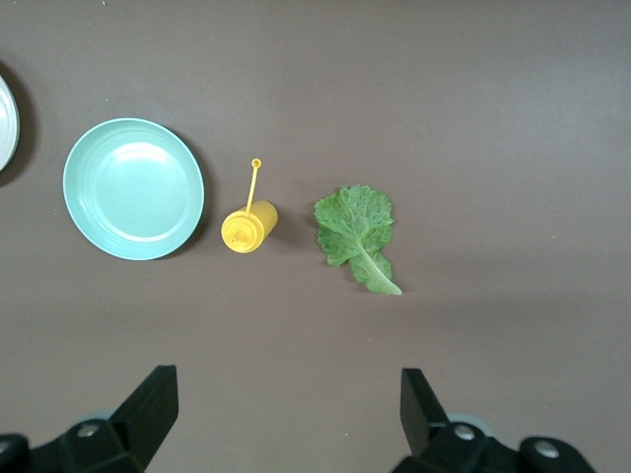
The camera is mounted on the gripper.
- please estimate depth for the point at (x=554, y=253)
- From where the picture was taken, the point at (x=554, y=253) is about 22 in away.
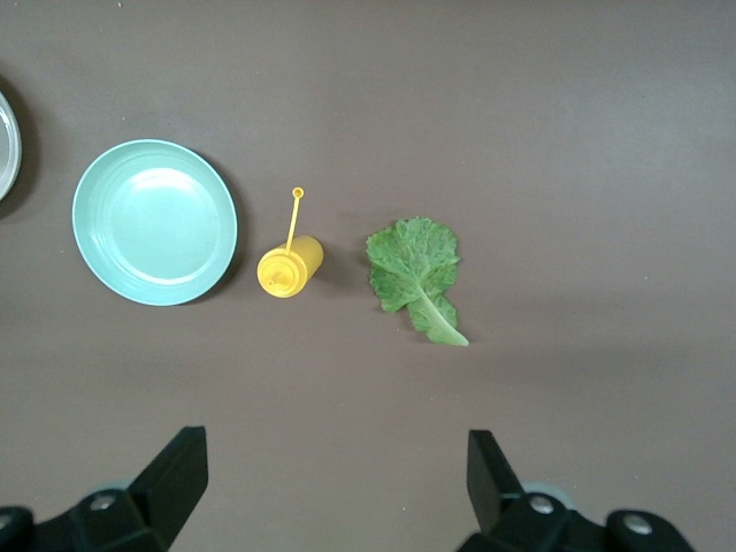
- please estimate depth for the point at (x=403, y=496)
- From where the picture was taken, the point at (x=403, y=496) is about 24 in away.
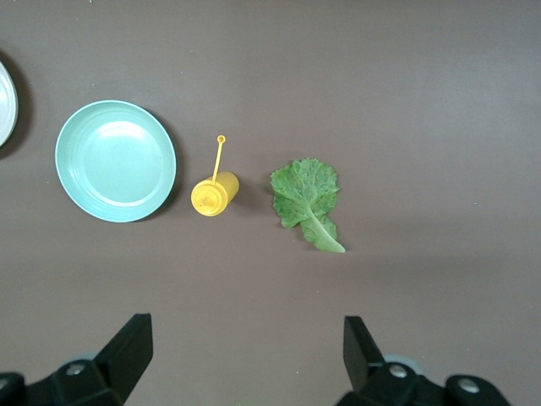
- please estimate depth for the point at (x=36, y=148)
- From where the picture was taken, the point at (x=36, y=148) is about 22 in away.
